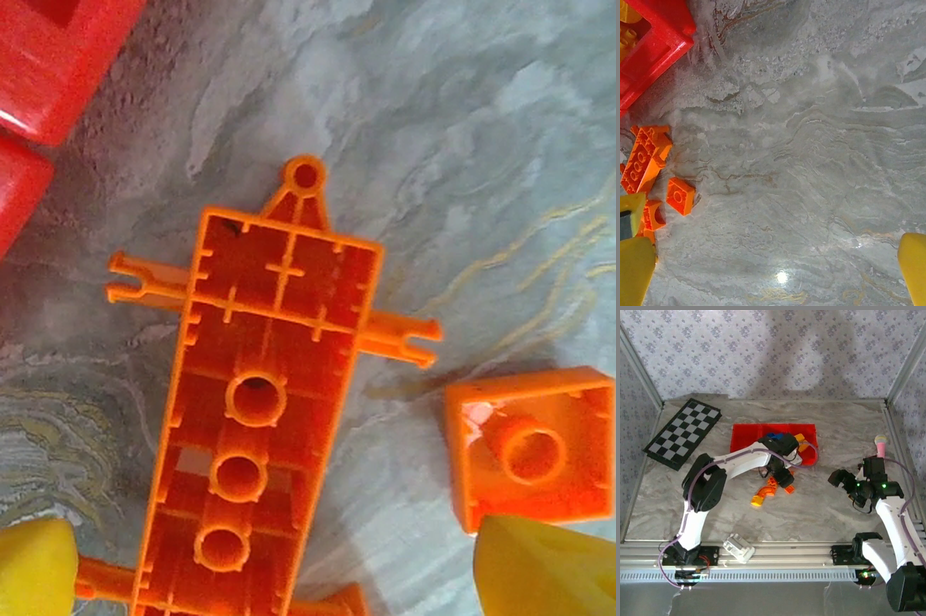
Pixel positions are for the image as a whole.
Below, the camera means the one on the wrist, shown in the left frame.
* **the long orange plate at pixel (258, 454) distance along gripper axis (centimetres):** 1.6
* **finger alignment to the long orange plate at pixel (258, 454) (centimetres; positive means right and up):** [-0.3, 0.8]
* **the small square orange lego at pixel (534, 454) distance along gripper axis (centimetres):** 2.7
